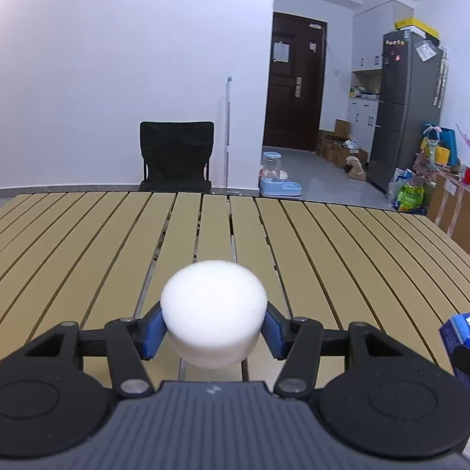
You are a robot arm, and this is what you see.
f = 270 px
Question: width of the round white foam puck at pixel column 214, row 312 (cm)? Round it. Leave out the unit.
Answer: 5

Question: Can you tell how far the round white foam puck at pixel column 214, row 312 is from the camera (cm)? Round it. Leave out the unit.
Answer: 12

